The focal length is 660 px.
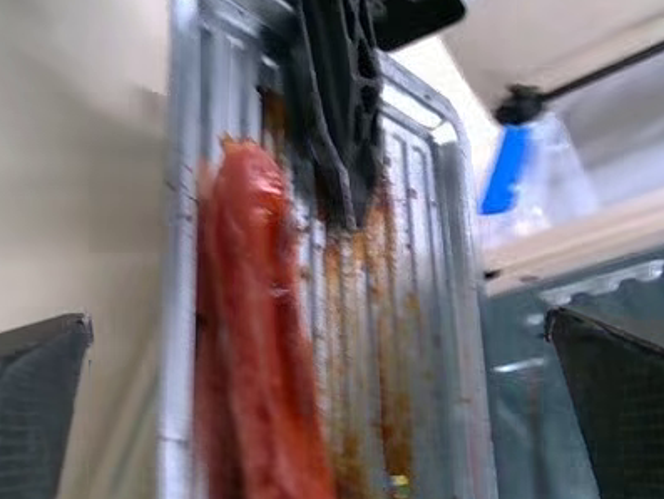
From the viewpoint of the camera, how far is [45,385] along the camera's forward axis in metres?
0.08

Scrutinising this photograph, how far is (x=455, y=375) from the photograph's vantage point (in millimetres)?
230

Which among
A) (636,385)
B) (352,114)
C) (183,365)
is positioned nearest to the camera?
(636,385)

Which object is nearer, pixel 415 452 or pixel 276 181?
pixel 276 181

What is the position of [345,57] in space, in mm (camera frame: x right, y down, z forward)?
(3, -51, 177)

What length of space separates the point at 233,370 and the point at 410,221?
113mm

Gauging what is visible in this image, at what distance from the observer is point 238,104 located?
166 mm

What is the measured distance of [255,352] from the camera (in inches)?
5.30

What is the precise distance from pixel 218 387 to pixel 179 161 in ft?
0.16

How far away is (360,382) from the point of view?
0.19 metres

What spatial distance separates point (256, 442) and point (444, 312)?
4.65 inches

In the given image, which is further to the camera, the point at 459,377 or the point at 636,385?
the point at 459,377

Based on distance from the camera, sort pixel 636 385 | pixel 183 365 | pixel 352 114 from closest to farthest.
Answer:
pixel 636 385, pixel 183 365, pixel 352 114

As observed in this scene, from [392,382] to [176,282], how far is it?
0.10 m

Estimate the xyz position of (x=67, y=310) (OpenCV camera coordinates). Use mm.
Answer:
(-71, 17, 174)

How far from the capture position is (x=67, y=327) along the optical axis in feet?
0.29

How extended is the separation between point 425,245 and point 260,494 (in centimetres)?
12.6

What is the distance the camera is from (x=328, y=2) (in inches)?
7.04

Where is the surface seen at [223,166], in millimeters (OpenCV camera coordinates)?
(-24, -18, 145)

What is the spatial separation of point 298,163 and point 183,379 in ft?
0.26

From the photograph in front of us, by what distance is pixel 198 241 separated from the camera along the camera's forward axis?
5.54 inches

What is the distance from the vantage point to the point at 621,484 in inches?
3.25

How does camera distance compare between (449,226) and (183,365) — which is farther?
(449,226)
